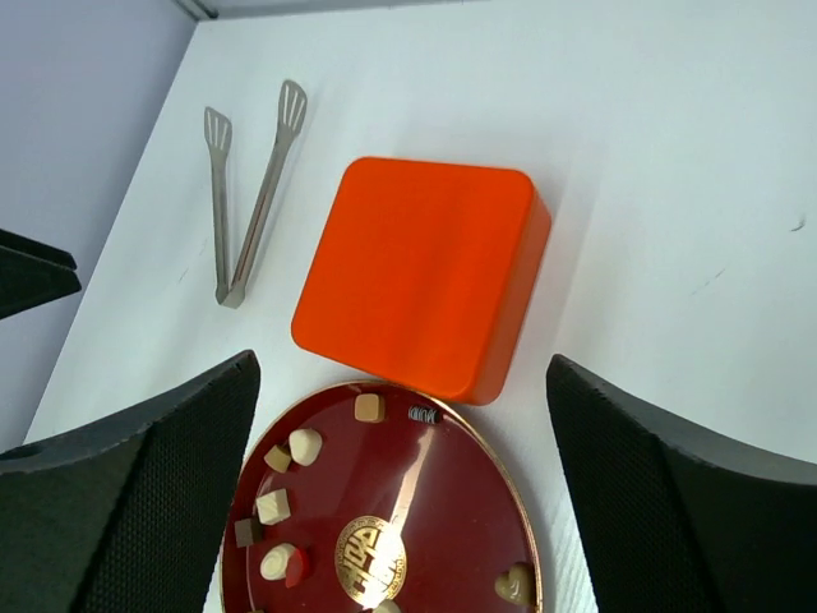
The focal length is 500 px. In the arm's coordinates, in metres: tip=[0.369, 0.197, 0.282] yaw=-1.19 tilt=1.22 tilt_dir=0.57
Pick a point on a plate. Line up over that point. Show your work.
Plate: pixel (410, 516)
Spot straight below the gripper: (570, 425)
Offset right in the image ≈ -0.135 m
Offset up in the image ≈ -0.071 m
Image right, in the arm's axes = (cos(yaw), sin(yaw)) = (cos(-1.19), sin(-1.19)) = (0.372, -0.928)
Image up, in the arm's axes = (-sin(yaw), cos(yaw)) = (0.928, 0.372)
Move = offset right * image right + offset up * image up = -0.135 * (0.372, -0.928) + (-0.071) * (0.928, 0.372) = (-0.116, 0.099) m
Target = tip + move = (0.369, 0.197) + (-0.116, 0.099) = (0.253, 0.296) m
Length of the move = sqrt((-0.116)^2 + 0.099^2) = 0.153 m
Lined up already (within 0.02 m)? 0.153 >= 0.02, so no
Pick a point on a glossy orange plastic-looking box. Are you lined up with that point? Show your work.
Glossy orange plastic-looking box: pixel (415, 296)
Spot straight below the gripper: (570, 425)
Offset right in the image ≈ -0.098 m
Offset up in the image ≈ 0.096 m
Image right, in the arm's axes = (cos(yaw), sin(yaw)) = (cos(-1.19), sin(-1.19)) = (0.372, -0.928)
Image up, in the arm's axes = (-sin(yaw), cos(yaw)) = (0.928, 0.372)
Move = offset right * image right + offset up * image up = -0.098 * (0.372, -0.928) + 0.096 * (0.928, 0.372) = (0.053, 0.127) m
Target = tip + move = (0.369, 0.197) + (0.053, 0.127) = (0.422, 0.324) m
Length of the move = sqrt(0.053^2 + 0.127^2) = 0.138 m
Lined up (within 0.02 m)? 0.138 >= 0.02, so no
